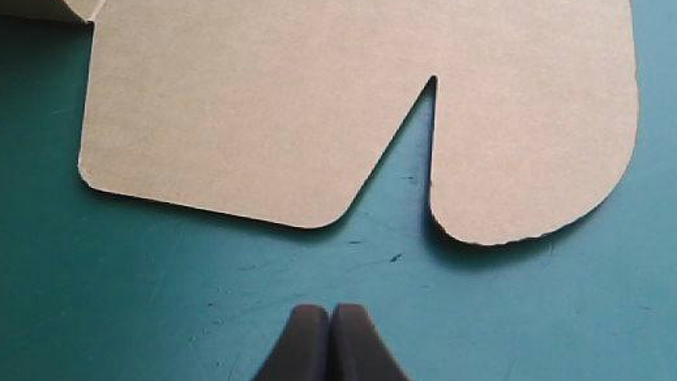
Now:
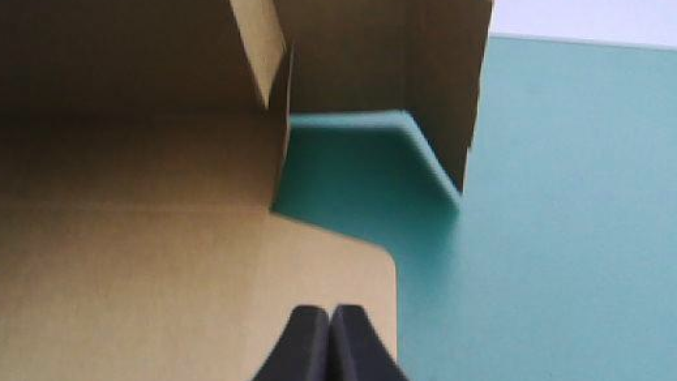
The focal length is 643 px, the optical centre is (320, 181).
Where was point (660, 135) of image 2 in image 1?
out of view
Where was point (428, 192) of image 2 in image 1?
out of view
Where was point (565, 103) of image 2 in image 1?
out of view
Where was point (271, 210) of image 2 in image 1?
out of view
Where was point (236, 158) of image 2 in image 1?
out of view
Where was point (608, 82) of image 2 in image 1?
out of view
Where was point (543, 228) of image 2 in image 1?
out of view
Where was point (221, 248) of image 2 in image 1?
out of view
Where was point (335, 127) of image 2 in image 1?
out of view
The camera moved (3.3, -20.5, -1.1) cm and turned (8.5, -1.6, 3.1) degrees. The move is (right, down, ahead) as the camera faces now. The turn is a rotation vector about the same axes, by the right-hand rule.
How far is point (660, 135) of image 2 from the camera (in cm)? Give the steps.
Same point in image 1: out of view, so can't triangulate
Depth by eye ≈ 53.1 cm
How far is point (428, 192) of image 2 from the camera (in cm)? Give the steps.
Same point in image 1: out of view, so can't triangulate
Depth by eye ≈ 49.9 cm
